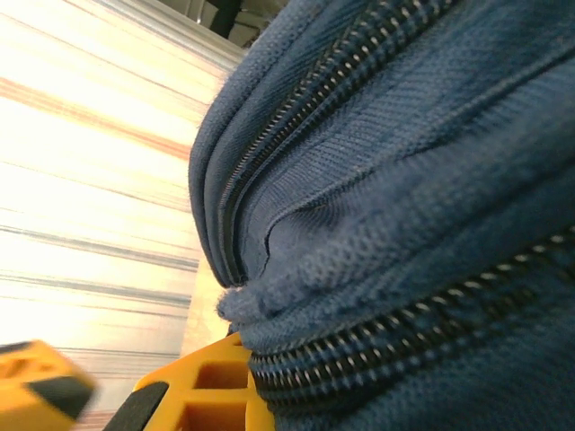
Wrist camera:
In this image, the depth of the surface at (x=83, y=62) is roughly 0.63 m.
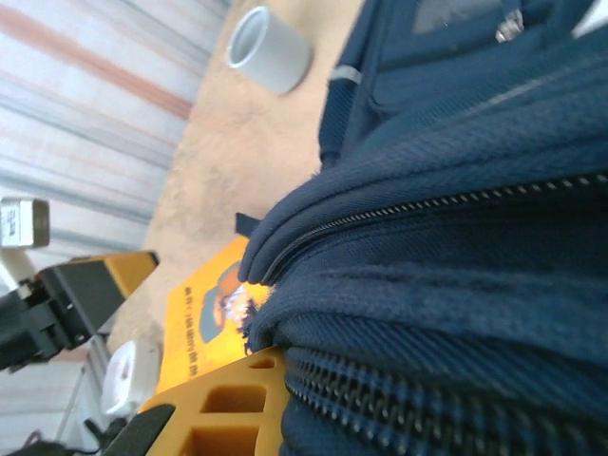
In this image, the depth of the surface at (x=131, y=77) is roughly 0.65 m.
